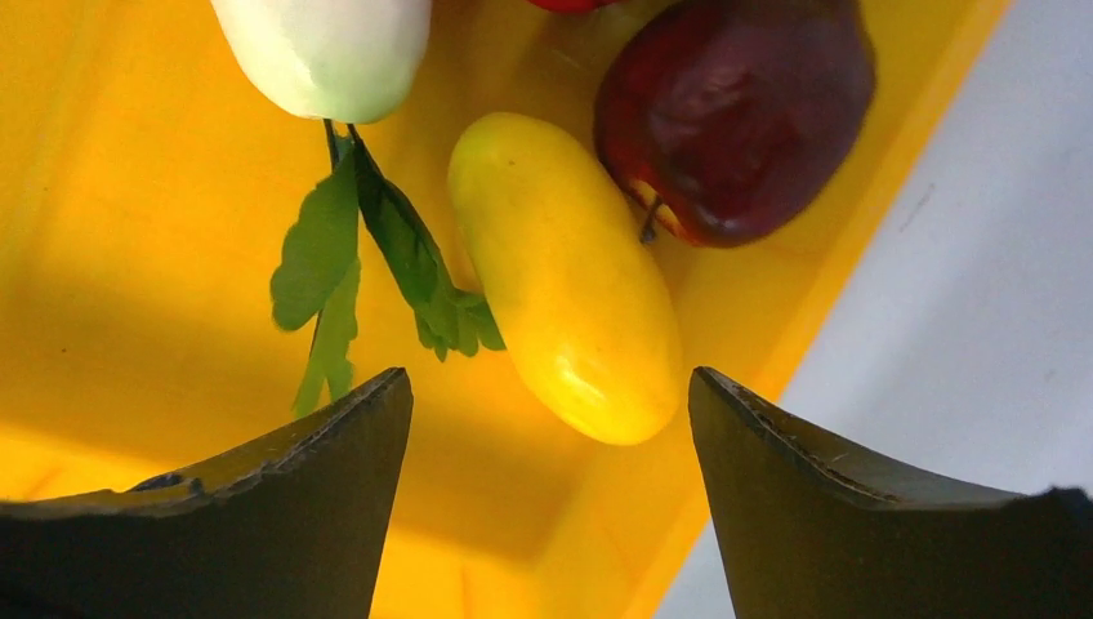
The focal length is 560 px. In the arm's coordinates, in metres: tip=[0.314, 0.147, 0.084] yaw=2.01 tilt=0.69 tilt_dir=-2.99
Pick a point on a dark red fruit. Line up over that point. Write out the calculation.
Dark red fruit: pixel (734, 99)
Going straight down, the gripper lands at: (537, 358)
Offset right in the picture ≈ 0.051 m
Offset up in the picture ≈ 0.072 m
Picture right, in the arm's axes = (cos(yaw), sin(yaw)) = (cos(2.01), sin(2.01)) = (-0.425, 0.905)
Picture up, in the arm's axes = (-sin(yaw), cos(yaw)) = (-0.905, -0.425)
Move = offset right × picture right + offset up × picture up = 0.051 × (-0.425, 0.905) + 0.072 × (-0.905, -0.425) = (-0.087, 0.016) m
Goal = tip + move = (0.314, 0.147) + (-0.087, 0.016) = (0.227, 0.163) m
Distance to move = √((-0.087)² + 0.016²) = 0.088 m
Lined up before the move (within 0.02 m)? 0.088 ≥ 0.02, so no
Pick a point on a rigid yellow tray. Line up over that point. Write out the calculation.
Rigid yellow tray: pixel (161, 170)
Going straight down, the gripper lands at: (537, 358)
Offset right in the picture ≈ -0.109 m
Offset up in the picture ≈ 0.055 m
Picture right, in the arm's axes = (cos(yaw), sin(yaw)) = (cos(2.01), sin(2.01)) = (-0.425, 0.905)
Picture up, in the arm's axes = (-sin(yaw), cos(yaw)) = (-0.905, -0.425)
Move = offset right × picture right + offset up × picture up = -0.109 × (-0.425, 0.905) + 0.055 × (-0.905, -0.425) = (-0.003, -0.122) m
Goal = tip + move = (0.314, 0.147) + (-0.003, -0.122) = (0.311, 0.025) m
Distance to move = √((-0.003)² + (-0.122)²) = 0.122 m
Lined up before the move (within 0.02 m)? 0.122 ≥ 0.02, so no
